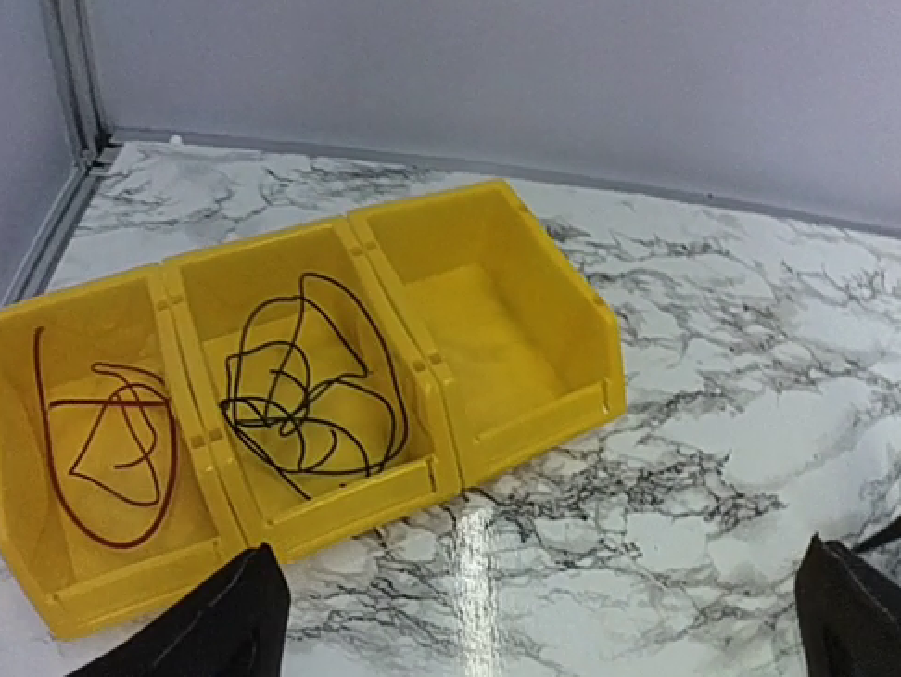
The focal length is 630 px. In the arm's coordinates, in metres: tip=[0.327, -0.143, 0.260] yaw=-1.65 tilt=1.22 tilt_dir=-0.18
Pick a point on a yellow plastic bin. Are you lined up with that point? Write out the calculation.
Yellow plastic bin: at (514, 334)
Going straight down, the gripper lands: below the picture
Offset right in the picture ≈ 0.047 m
Offset up in the picture ≈ 0.252 m
Picture right, in the arm's axes = (cos(yaw), sin(yaw)) = (cos(-1.65), sin(-1.65)) = (-0.079, -0.997)
Picture up, in the arm's axes = (-sin(yaw), cos(yaw)) = (0.997, -0.079)
Move = offset right * picture right + offset up * picture up = 0.047 * (-0.079, -0.997) + 0.252 * (0.997, -0.079) = (0.248, -0.067) m
Goal = tip + move = (0.327, -0.143) + (0.248, -0.067) = (0.575, -0.210) m
Distance to move = sqrt(0.248^2 + (-0.067)^2) = 0.257 m
Lined up (within 0.02 m)? 0.257 >= 0.02, so no
